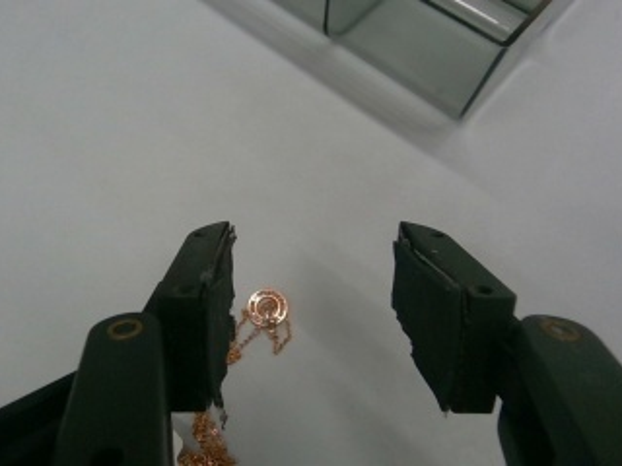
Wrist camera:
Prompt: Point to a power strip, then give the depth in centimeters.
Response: I can't tell, because I don't see any power strip.

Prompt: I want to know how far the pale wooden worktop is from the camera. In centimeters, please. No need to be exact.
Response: I can't tell, because I don't see any pale wooden worktop.

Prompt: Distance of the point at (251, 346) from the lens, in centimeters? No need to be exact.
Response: 13 cm

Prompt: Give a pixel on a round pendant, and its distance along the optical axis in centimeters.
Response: (269, 307), 14 cm

